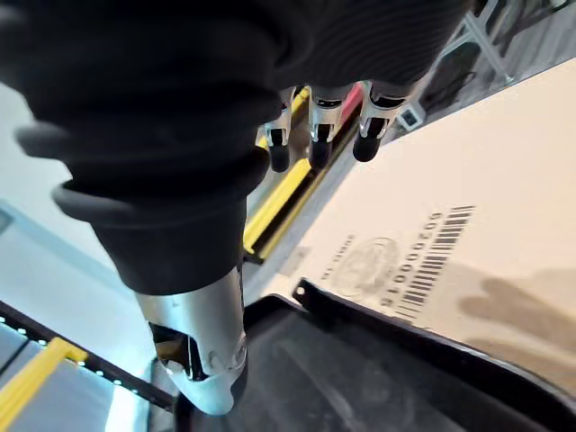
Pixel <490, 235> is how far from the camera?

14.2 cm

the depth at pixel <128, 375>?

79.4 cm

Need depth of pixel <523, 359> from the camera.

9.6 cm

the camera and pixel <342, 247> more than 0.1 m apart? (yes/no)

yes

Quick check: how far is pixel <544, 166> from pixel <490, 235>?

5.0 cm

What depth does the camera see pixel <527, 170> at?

15.2 cm

